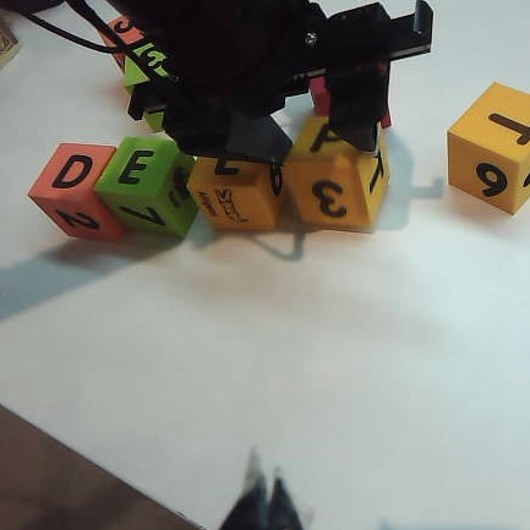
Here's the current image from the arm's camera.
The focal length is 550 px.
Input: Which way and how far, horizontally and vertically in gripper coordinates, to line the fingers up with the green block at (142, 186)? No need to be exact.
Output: It's 12 cm to the left and 7 cm down in the gripper's frame.
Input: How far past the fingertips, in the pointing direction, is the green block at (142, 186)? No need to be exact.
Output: Around 29 cm to go.
